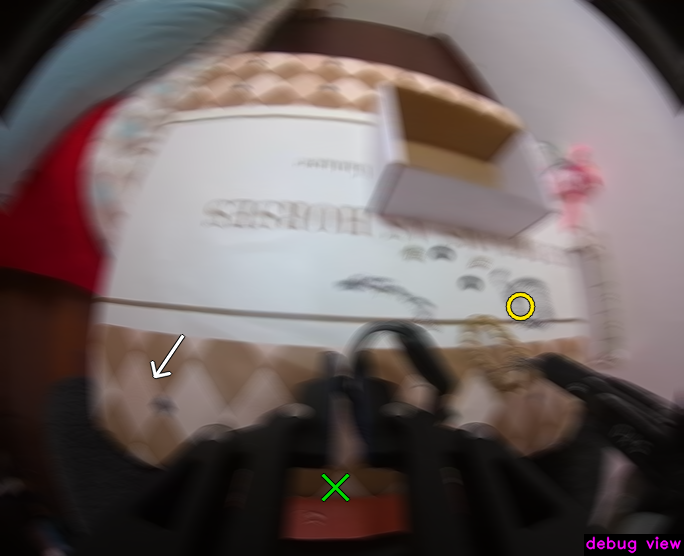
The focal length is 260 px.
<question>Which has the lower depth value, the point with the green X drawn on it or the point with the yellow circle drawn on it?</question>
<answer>Comparing the point with the green X drawn on it with the point with the yellow circle drawn on it, the nearer to the camera is the point with the green X drawn on it.</answer>
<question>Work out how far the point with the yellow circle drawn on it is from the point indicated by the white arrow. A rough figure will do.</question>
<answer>The 3D distance between the point with the yellow circle drawn on it and the point indicated by the white arrow comes to 35 centimetres.</answer>
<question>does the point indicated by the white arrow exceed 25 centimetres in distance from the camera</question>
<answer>No.</answer>
